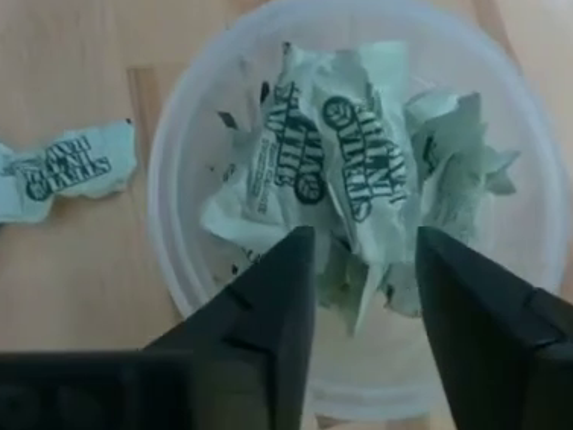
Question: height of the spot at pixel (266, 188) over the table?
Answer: ~83 mm.

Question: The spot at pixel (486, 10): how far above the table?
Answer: ~0 mm.

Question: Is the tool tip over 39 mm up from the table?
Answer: Yes.

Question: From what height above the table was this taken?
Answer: ~198 mm.

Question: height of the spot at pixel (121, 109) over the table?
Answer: ~0 mm.

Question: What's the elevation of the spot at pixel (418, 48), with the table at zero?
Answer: ~78 mm.

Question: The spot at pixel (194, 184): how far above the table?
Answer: ~79 mm.

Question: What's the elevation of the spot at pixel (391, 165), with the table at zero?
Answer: ~89 mm.

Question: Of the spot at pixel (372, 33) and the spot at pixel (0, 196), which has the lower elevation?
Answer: The spot at pixel (0, 196).

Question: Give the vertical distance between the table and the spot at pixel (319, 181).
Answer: ~85 mm.

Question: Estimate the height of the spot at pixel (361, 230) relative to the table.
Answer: ~88 mm.

